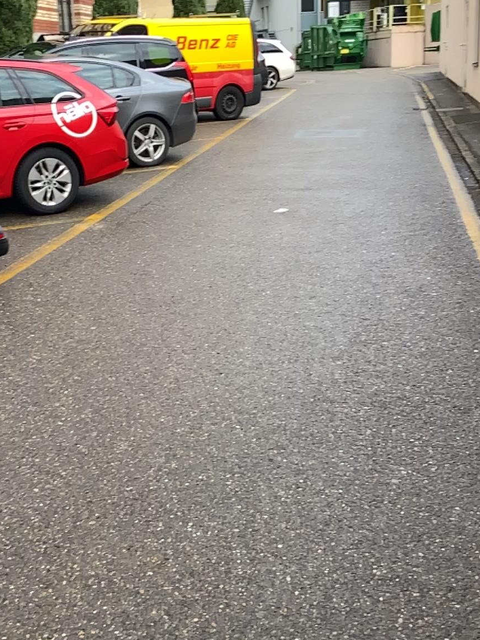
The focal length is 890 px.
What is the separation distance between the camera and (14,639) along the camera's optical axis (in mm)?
2377

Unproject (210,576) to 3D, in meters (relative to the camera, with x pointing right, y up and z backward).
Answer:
(-0.09, -0.76, -2.66)

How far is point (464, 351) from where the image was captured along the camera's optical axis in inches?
176

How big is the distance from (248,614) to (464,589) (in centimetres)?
64

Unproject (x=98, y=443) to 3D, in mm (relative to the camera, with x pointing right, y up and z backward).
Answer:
(-566, -492, -3518)

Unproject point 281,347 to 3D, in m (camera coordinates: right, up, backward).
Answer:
(0.21, -0.14, -4.56)

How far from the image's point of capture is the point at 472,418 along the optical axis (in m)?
3.75

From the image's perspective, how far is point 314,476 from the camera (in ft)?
10.7

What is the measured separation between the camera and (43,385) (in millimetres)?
4104

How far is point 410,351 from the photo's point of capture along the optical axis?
14.7 feet

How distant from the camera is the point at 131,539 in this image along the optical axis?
285 centimetres

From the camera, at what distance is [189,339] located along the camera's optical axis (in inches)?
184

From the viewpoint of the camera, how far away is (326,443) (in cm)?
354
